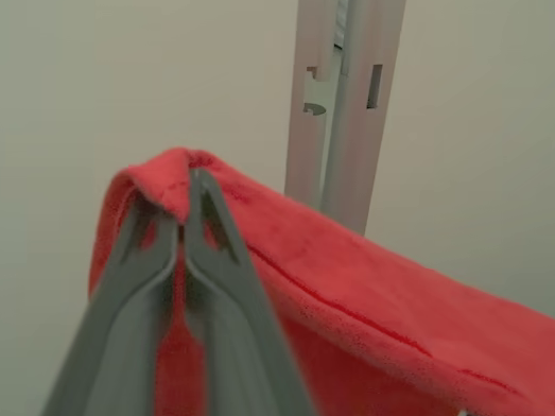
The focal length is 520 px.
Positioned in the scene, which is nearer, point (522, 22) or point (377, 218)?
point (522, 22)

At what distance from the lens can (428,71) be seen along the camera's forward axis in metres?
0.406

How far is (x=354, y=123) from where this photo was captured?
0.410 m

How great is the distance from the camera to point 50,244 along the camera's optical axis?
374 millimetres

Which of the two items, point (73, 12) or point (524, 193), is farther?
point (524, 193)

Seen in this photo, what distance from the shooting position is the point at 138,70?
332 mm

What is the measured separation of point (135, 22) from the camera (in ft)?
1.037

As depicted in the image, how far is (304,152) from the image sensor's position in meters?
0.408

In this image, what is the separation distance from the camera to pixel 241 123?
378 millimetres

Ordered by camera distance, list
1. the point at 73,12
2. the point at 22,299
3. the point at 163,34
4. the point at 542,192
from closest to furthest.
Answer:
the point at 73,12, the point at 163,34, the point at 22,299, the point at 542,192

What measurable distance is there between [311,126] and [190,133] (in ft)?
0.304

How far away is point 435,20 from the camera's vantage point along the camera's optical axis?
0.387 meters

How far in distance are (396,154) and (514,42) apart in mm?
117

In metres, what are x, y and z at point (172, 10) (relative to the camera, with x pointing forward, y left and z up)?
(0.320, 0.066, 0.130)

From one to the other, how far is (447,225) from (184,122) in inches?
10.08

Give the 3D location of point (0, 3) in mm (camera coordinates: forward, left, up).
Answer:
(281, 169, 127)

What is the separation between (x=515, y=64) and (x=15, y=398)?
498 mm

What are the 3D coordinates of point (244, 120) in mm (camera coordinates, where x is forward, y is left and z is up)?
(377, 23, 65)

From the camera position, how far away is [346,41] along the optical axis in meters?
0.374

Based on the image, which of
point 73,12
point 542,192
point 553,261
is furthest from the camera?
point 553,261

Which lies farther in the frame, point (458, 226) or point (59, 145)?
point (458, 226)

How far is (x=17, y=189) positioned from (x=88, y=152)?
5.9 cm

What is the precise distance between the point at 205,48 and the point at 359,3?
0.111 metres
